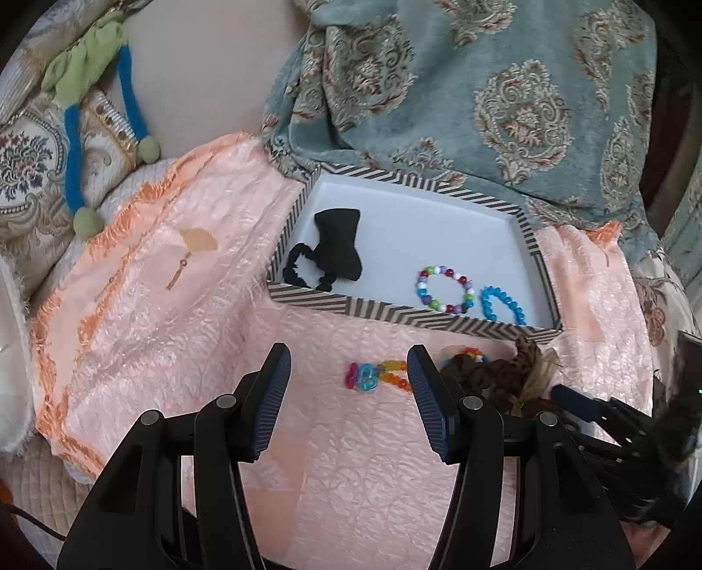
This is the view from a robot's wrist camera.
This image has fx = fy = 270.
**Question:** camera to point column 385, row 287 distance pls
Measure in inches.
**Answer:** 11.4 in

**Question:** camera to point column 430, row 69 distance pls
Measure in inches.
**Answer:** 12.5 in

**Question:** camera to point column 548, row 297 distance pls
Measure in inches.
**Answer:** 10.6 in

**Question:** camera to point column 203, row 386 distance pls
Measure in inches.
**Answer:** 7.6 in

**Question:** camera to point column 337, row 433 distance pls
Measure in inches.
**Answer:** 7.7 in

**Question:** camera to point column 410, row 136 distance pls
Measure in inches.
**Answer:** 16.2 in

